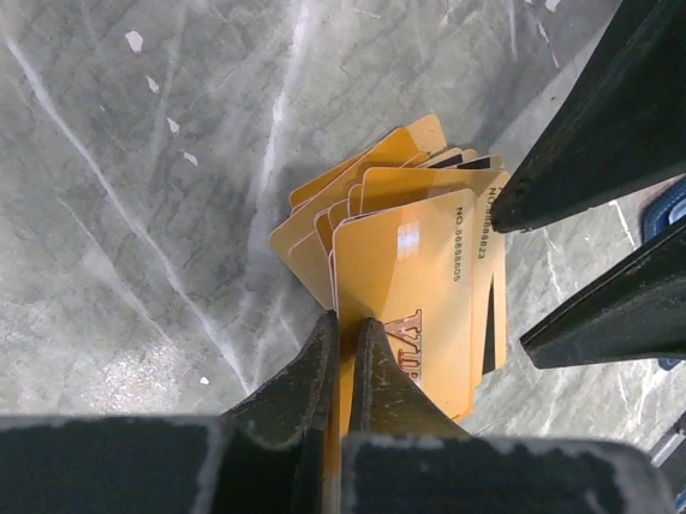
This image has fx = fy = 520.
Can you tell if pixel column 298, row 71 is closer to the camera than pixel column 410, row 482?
no
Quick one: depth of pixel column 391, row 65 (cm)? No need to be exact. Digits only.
15
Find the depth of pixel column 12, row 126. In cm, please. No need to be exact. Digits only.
12
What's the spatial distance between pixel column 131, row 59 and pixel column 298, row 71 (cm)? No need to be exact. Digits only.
4
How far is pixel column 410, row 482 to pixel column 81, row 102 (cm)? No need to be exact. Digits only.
12
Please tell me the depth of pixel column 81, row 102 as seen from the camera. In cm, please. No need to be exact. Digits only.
13
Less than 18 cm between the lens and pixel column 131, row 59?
yes
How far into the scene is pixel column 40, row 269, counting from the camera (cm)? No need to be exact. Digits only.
13
